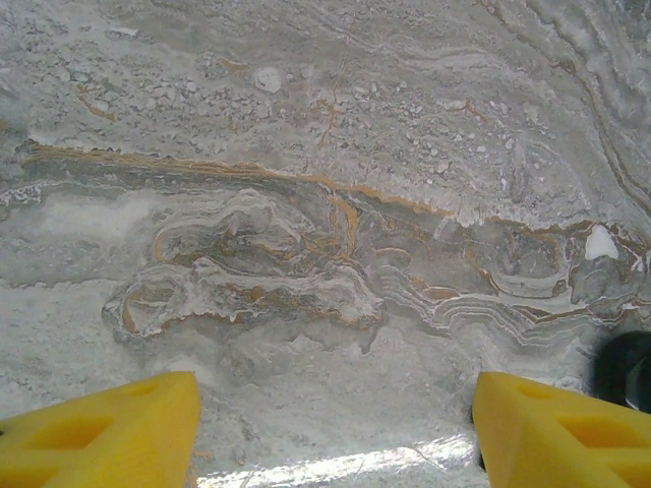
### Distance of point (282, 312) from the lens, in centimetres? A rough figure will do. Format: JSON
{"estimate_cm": 16}

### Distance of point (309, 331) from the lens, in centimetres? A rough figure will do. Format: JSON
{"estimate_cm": 16}

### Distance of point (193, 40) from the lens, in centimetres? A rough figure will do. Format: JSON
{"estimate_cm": 15}

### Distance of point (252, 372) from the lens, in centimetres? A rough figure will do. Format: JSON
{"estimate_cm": 15}

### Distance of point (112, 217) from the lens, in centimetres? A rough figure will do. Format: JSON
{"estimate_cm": 14}

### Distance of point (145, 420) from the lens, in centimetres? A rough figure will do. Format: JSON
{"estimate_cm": 7}

